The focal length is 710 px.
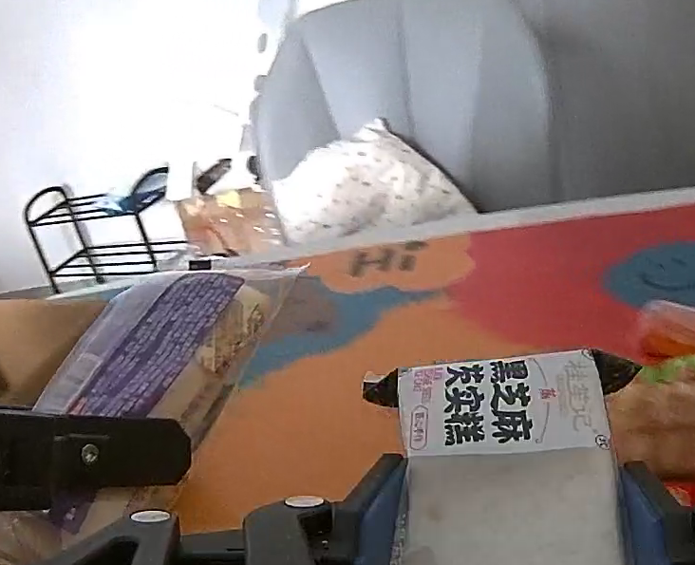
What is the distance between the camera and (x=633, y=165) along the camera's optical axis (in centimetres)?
191.1

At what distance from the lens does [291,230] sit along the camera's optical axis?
1063 millimetres

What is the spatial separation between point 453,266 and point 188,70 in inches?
73.25

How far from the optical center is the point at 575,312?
0.407m

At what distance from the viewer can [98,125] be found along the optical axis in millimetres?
2339

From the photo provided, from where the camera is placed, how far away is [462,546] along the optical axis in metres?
0.121

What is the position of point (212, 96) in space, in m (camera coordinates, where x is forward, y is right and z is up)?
(2.152, -0.439, 0.571)

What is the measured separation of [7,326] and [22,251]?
2.613 meters

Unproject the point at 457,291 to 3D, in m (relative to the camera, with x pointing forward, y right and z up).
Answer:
(0.475, 0.074, -0.006)

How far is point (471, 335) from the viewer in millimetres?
419

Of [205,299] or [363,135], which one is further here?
[363,135]

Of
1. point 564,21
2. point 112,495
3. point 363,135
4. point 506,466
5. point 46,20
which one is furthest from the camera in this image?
point 46,20

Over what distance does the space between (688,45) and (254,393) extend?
1.751 metres

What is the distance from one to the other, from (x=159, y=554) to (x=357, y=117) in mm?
1090

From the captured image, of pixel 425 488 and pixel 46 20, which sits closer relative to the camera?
pixel 425 488

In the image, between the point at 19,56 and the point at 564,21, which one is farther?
the point at 19,56

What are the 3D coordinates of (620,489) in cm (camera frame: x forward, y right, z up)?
(11.9, 4.9, -3.8)

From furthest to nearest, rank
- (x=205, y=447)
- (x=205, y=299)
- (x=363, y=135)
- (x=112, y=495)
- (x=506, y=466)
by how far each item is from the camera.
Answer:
(x=363, y=135), (x=205, y=447), (x=205, y=299), (x=112, y=495), (x=506, y=466)

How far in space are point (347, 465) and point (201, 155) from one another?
5.665 feet

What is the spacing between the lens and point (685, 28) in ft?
5.530

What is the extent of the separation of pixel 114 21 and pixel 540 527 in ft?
7.739

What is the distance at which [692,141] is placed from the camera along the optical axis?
5.984ft

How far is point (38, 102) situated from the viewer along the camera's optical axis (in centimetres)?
237.2
